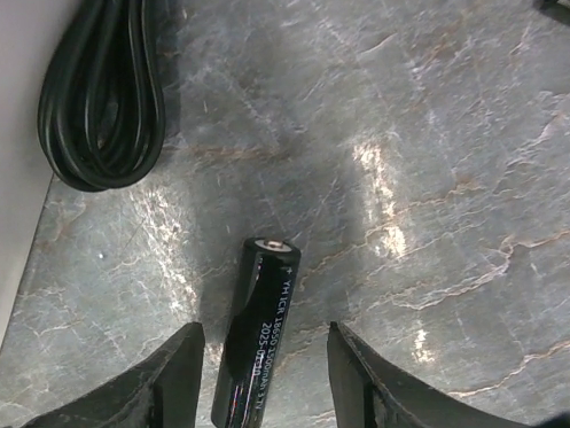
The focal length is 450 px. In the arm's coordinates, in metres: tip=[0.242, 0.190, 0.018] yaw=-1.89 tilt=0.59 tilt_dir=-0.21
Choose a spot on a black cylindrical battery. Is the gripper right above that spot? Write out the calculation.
Black cylindrical battery: pixel (270, 263)
Going straight down, the gripper lands at: (266, 333)
Error right in the image: about 0.002 m
Error up in the image: about 0.026 m
Image right, in the arm's axes = (cos(yaw), sin(yaw)) = (cos(-1.89), sin(-1.89)) = (-0.314, -0.949)
Image up, in the arm's axes = (-sin(yaw), cos(yaw)) = (0.949, -0.314)
Move = error right * image right + error up * image up = 0.002 * (-0.314, -0.949) + 0.026 * (0.949, -0.314) = (0.024, -0.010) m
Target = tip + move = (0.242, 0.190) + (0.024, -0.010) = (0.266, 0.180) m
Length of the move = sqrt(0.024^2 + (-0.010)^2) = 0.026 m
Lined up (within 0.02 m)? 0.026 >= 0.02, so no
